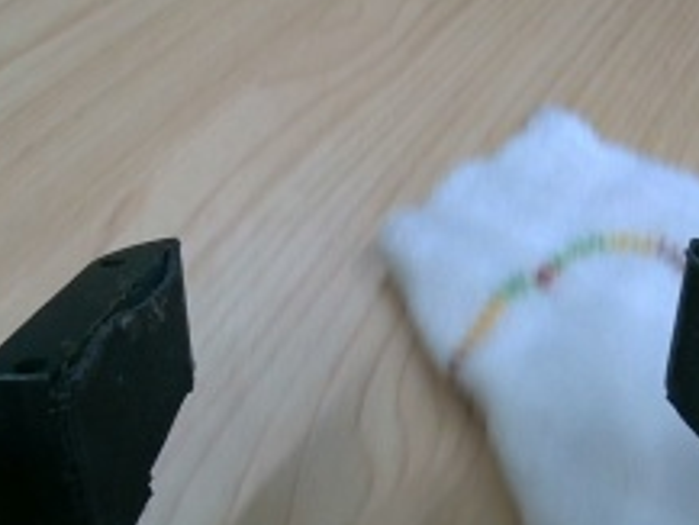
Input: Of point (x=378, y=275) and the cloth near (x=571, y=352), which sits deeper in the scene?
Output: Point (x=378, y=275).
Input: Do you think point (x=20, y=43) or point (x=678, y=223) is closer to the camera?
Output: Point (x=678, y=223).
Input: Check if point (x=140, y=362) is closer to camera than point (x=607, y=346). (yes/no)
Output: Yes.
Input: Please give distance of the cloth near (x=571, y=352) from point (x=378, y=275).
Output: 1.7 inches.
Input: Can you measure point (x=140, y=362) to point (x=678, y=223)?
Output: 4.4 inches.
